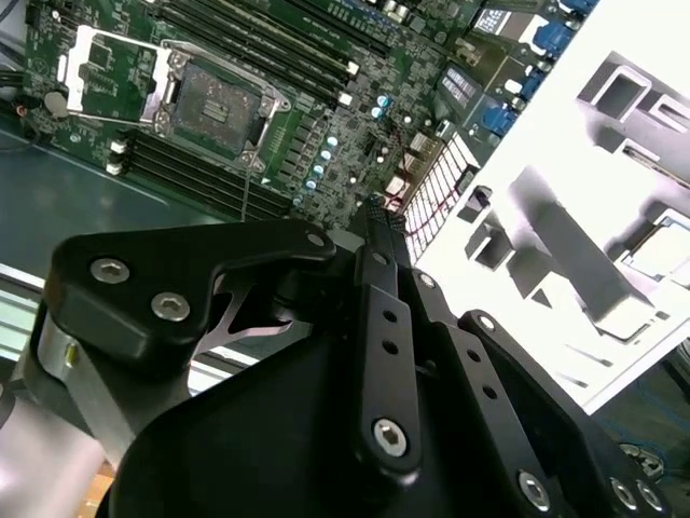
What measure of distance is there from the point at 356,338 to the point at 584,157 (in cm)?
35.3

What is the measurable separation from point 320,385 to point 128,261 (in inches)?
1.64

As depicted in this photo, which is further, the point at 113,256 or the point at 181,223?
the point at 181,223

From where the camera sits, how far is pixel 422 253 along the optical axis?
0.742 feet

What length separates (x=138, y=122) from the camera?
13.36 inches

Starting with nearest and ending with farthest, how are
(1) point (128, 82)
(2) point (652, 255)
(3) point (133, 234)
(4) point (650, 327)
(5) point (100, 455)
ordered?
1. (3) point (133, 234)
2. (1) point (128, 82)
3. (2) point (652, 255)
4. (5) point (100, 455)
5. (4) point (650, 327)

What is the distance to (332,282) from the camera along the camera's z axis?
110 millimetres

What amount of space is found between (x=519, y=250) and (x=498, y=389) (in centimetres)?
35.1

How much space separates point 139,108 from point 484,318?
32.4cm

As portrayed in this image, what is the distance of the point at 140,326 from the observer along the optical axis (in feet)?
0.220

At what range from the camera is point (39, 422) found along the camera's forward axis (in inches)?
15.84

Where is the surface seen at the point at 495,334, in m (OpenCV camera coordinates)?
(0.040, 0.020, 0.113)

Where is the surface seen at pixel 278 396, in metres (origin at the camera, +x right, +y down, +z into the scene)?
(-0.010, 0.023, 0.070)

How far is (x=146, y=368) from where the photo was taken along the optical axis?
2.75 inches

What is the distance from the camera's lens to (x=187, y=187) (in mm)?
367

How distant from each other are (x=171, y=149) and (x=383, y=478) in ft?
1.138

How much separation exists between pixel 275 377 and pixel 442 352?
0.131 ft

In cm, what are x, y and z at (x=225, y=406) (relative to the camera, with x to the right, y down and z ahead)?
(-1.7, 2.2, 6.4)

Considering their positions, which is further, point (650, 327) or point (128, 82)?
point (650, 327)

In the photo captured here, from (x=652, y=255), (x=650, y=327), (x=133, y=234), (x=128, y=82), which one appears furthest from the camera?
(x=650, y=327)

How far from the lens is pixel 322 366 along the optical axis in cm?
8.0

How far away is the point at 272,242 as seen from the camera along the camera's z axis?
103mm
